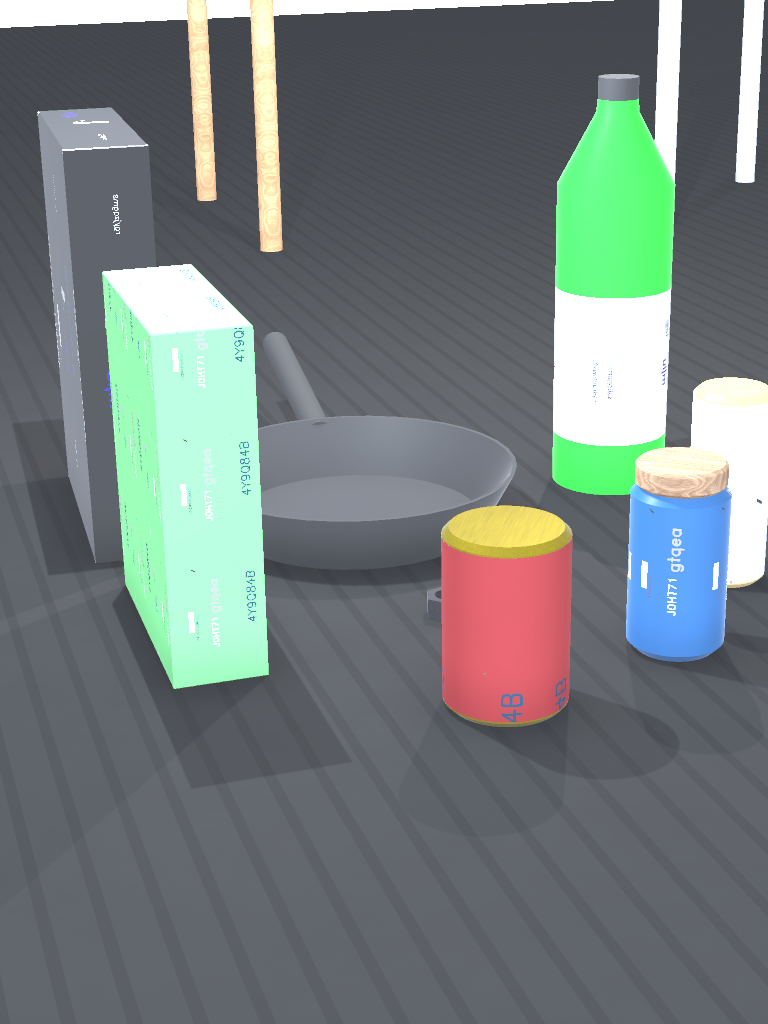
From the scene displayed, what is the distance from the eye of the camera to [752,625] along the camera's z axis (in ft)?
3.690

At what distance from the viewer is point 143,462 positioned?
1058mm

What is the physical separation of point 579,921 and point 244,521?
331 mm

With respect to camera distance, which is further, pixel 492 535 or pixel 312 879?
pixel 492 535

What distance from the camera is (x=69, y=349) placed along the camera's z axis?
126.6cm

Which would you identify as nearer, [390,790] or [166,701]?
[390,790]

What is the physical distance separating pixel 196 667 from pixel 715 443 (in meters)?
0.369

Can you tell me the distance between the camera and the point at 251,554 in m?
1.038

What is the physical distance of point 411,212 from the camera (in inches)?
96.45

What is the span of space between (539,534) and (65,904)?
327 mm

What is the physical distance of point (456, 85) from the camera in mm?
3794

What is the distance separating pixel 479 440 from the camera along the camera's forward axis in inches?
53.47

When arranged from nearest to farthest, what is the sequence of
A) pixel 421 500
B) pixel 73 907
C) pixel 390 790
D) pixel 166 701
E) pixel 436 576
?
pixel 73 907, pixel 390 790, pixel 166 701, pixel 436 576, pixel 421 500

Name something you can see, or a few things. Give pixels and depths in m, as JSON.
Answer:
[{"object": "bottle", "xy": [611, 297], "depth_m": 1.303}, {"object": "can", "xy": [745, 446], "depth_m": 1.143}]

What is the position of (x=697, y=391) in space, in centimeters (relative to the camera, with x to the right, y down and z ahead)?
(20.6, -7.9, 115.6)

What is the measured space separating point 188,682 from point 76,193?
13.28 inches

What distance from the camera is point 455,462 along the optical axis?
1.370 m

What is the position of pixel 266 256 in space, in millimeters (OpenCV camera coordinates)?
(-147, -319, 2195)
